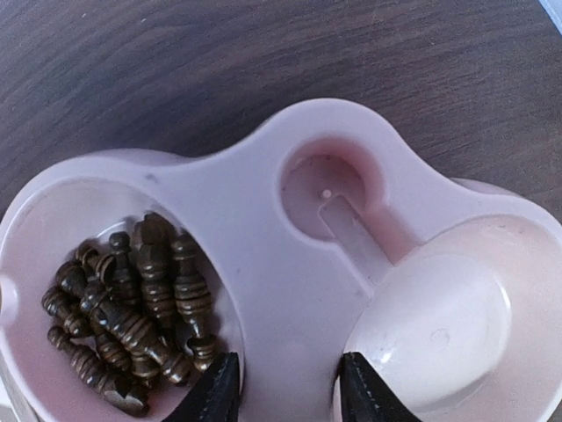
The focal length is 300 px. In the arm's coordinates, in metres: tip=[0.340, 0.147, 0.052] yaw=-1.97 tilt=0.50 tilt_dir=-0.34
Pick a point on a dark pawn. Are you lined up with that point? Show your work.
Dark pawn: pixel (57, 302)
Where the gripper would land: (290, 368)
Offset right in the image ≈ -0.116 m
Offset up in the image ≈ 0.012 m
Image right, in the arm's axes = (cos(yaw), sin(yaw)) = (cos(-1.97), sin(-1.97)) = (-0.389, -0.921)
Image up, in the arm's axes = (-sin(yaw), cos(yaw)) = (0.921, -0.389)
Move = offset right × image right + offset up × image up = -0.116 × (-0.389, -0.921) + 0.012 × (0.921, -0.389) = (0.056, 0.102) m
Target = tip + move = (0.340, 0.147) + (0.056, 0.102) = (0.396, 0.249) m
Distance to move = √(0.056² + 0.102²) = 0.116 m
Lined up (within 0.02 m)? 0.116 ≥ 0.02, so no
